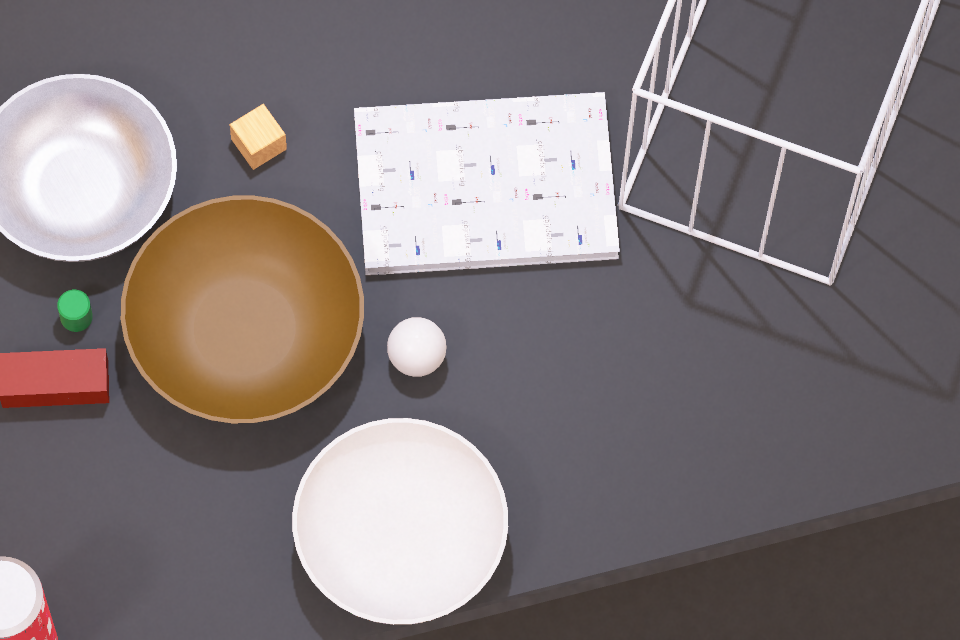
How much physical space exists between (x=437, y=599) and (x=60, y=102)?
0.438m

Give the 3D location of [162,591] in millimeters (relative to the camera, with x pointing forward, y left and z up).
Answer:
(2661, 210, -180)

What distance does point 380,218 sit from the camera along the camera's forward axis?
2.740 metres

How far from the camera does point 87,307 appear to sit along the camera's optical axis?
2.702 meters

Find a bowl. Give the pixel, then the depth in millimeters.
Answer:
(82, 167), 2761 millimeters

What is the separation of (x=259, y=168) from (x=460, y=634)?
2.374 ft

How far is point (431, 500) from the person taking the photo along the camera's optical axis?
2681 mm

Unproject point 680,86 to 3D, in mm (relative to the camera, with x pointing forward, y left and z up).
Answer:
(2793, -139, 162)

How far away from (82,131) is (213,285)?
14.6 centimetres

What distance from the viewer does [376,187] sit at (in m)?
2.748

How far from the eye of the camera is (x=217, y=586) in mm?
2662

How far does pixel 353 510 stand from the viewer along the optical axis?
267.8 cm

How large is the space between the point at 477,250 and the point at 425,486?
0.169 metres

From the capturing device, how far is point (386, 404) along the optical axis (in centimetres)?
270.9

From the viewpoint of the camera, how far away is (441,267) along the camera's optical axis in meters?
2.741
